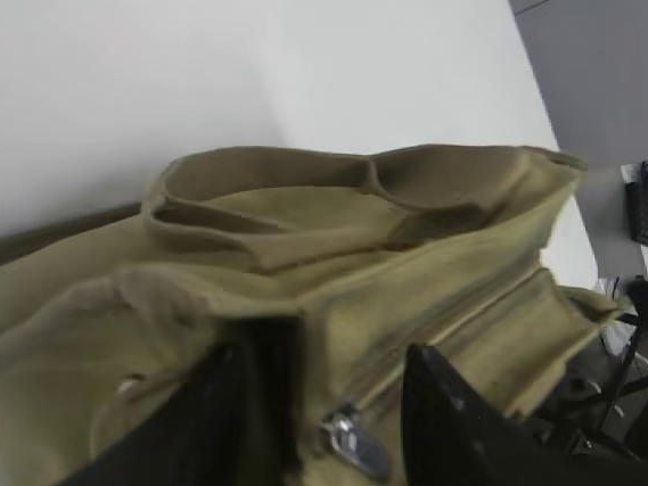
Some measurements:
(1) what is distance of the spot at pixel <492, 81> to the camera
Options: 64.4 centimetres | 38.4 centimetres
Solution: 64.4 centimetres
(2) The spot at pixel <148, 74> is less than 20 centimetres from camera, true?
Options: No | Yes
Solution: No
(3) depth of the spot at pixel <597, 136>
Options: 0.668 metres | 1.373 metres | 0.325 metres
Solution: 1.373 metres
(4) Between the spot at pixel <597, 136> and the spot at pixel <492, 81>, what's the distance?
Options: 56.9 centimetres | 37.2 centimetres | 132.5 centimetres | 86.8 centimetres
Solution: 86.8 centimetres
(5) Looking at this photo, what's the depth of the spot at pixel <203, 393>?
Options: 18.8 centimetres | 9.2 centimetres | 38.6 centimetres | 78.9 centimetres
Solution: 9.2 centimetres
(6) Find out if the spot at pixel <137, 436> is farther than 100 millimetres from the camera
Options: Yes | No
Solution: No
